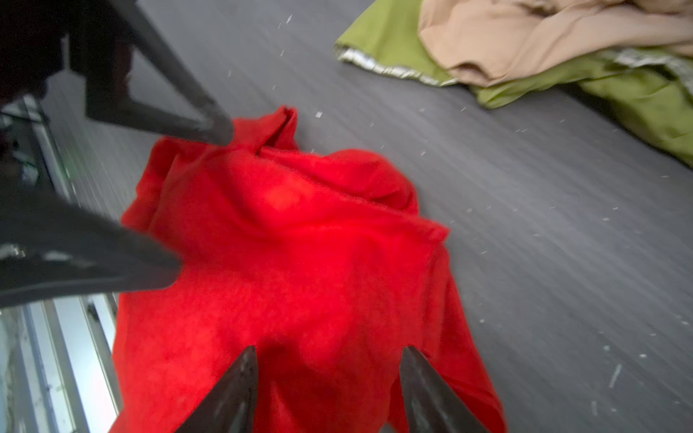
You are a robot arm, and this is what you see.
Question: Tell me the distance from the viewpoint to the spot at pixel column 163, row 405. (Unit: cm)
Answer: 10.1cm

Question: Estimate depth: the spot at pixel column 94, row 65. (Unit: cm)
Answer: 11.3cm

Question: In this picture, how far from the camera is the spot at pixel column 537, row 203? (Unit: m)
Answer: 0.211m

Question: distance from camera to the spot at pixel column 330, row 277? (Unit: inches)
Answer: 5.2in

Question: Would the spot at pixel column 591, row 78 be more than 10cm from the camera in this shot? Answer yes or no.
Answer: Yes

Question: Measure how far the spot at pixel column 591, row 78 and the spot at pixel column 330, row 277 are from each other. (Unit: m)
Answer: 0.285m

